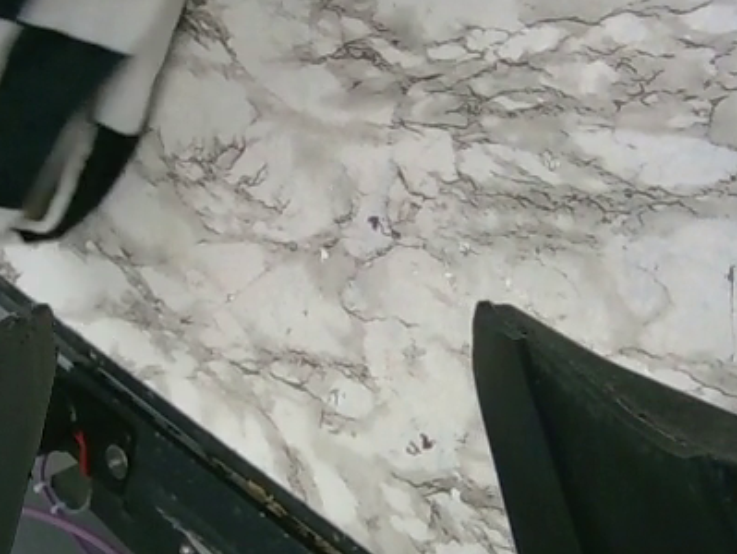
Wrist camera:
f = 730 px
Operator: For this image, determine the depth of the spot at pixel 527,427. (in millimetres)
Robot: 122 mm
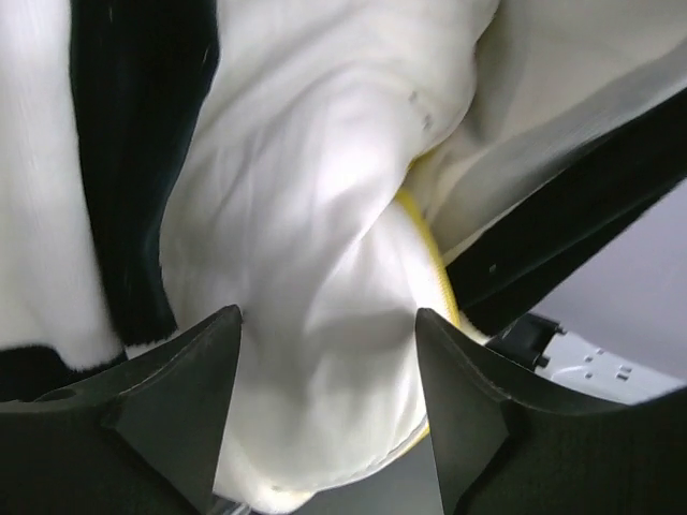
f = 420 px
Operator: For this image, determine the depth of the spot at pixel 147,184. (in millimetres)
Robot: 123 mm
